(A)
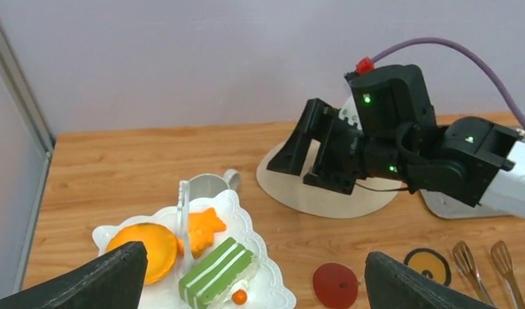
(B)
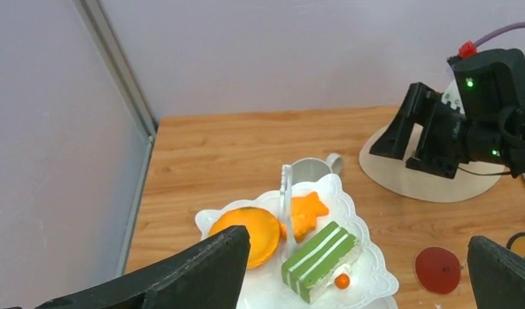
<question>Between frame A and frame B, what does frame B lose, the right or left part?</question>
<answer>right</answer>
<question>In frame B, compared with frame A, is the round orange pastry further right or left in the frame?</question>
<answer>right</answer>
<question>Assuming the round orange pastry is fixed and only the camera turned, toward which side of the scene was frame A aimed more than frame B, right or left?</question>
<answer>right</answer>
